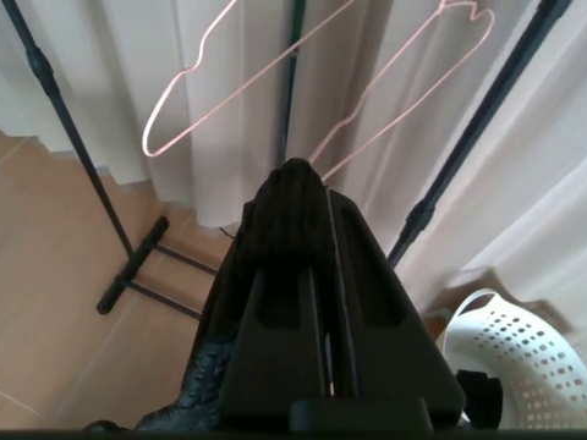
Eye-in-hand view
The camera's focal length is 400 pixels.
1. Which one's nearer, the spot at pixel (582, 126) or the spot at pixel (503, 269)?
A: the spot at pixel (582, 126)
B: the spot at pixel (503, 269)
A
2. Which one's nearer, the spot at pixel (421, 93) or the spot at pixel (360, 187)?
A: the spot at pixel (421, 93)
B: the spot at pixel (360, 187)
A
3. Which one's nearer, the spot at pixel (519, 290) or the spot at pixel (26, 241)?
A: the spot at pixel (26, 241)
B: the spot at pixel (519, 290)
B
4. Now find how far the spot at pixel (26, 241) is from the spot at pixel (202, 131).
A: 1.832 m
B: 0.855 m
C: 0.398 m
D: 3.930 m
B
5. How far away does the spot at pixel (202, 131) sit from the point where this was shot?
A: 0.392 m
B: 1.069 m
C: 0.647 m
B
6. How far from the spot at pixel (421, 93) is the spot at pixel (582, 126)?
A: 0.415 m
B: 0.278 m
B
